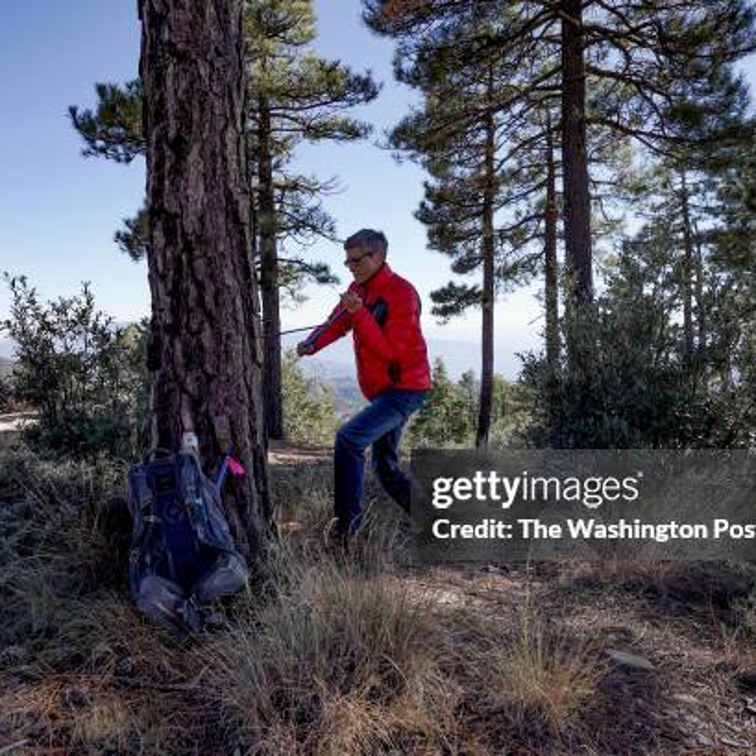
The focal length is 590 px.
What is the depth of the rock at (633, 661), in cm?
230.8
